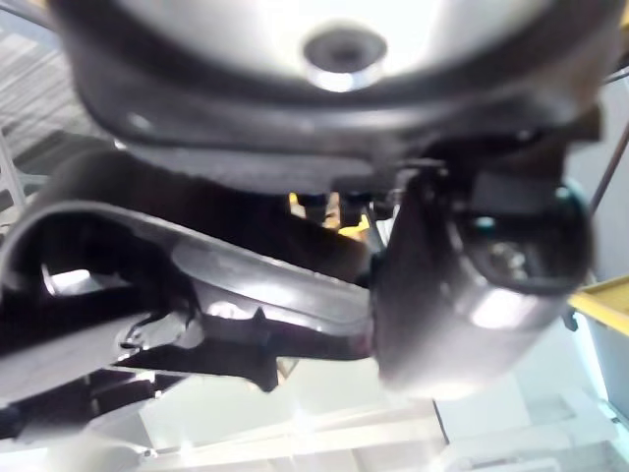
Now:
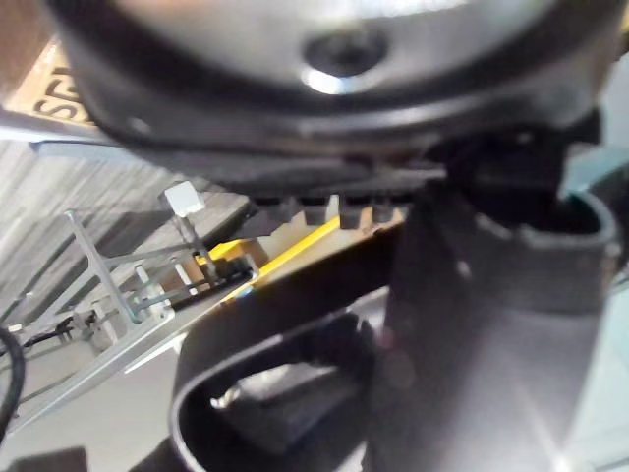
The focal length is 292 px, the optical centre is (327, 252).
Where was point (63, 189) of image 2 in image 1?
out of view
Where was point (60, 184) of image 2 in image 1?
out of view
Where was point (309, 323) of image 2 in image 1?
moved
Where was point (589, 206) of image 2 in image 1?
on the gripper
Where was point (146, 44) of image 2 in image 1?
on the gripper
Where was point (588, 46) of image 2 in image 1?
on the gripper
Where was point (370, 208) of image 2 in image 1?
on the gripper
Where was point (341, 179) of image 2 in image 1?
on the gripper
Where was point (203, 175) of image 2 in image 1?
on the gripper
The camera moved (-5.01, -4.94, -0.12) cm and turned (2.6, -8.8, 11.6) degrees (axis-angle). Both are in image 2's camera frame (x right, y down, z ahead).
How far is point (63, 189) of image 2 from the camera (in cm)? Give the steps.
Match in image 1: out of view, so can't triangulate
Depth ≈ 117.9 cm
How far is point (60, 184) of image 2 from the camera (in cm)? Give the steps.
Match in image 1: out of view, so can't triangulate
Depth ≈ 115.3 cm
